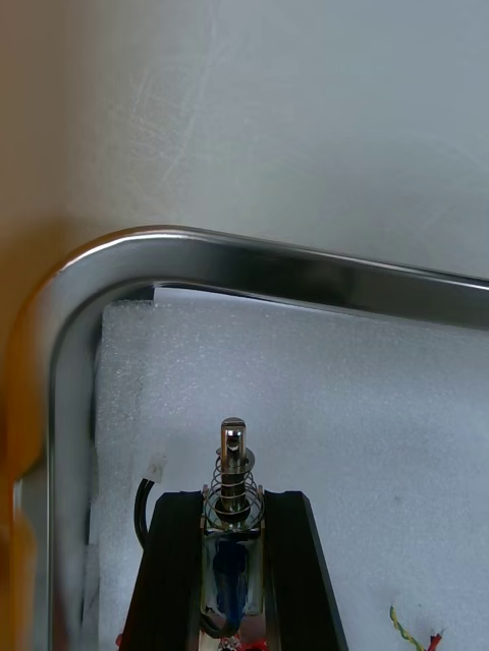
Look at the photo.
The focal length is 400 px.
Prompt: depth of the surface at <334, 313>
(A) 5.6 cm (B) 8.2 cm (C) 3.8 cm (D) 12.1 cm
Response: (D)

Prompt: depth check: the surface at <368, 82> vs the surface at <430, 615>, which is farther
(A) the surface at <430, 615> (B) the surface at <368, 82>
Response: (A)

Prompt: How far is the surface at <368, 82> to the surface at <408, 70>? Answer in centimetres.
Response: 1.1 cm

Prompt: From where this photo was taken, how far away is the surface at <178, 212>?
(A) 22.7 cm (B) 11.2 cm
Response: (B)

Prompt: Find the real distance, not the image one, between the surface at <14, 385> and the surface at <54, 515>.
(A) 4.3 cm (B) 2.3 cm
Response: (A)

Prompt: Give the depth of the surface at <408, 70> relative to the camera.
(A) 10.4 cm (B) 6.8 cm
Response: (A)

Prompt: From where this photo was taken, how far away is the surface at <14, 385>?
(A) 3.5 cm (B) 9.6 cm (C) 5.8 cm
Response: (B)

